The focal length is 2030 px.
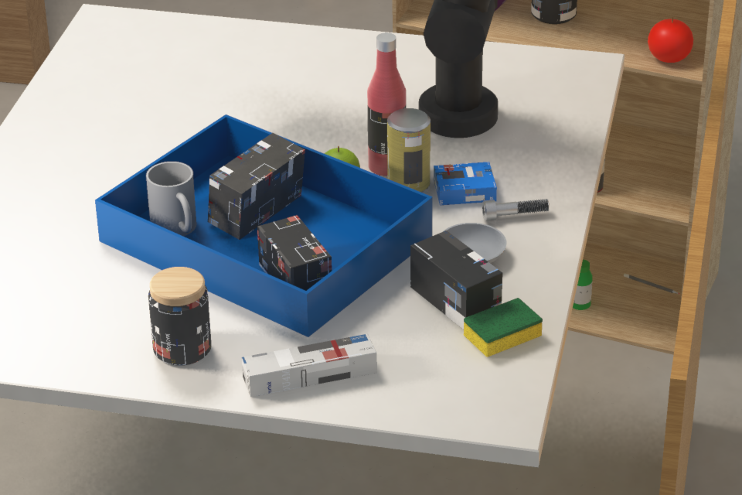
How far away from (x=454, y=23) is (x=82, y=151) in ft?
2.07

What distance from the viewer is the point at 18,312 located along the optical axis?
290.5cm

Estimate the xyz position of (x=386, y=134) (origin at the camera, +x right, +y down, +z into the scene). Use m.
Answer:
(0.023, -0.174, 3.144)

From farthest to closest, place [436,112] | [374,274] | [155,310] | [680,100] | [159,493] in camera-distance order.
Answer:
[680,100] → [159,493] → [436,112] → [374,274] → [155,310]

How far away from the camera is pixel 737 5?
3.87 metres

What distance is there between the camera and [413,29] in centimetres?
392.0

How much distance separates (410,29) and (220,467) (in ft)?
3.08

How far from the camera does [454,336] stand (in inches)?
112.21

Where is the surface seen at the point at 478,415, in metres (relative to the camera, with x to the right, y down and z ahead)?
(0.143, 0.224, 2.707)

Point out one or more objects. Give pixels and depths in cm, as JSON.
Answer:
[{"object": "can", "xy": [409, 148], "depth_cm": 308.9}, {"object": "jar", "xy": [179, 315], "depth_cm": 274.6}]

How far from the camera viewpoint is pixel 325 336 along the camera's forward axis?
9.356 ft

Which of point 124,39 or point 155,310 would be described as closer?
point 155,310

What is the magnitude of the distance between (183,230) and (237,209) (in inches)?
3.42

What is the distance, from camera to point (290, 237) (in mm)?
2926

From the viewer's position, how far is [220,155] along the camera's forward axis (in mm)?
3218

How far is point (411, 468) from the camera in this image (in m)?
3.83

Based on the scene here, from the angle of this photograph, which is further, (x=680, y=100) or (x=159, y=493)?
(x=680, y=100)

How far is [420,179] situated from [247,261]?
314 millimetres
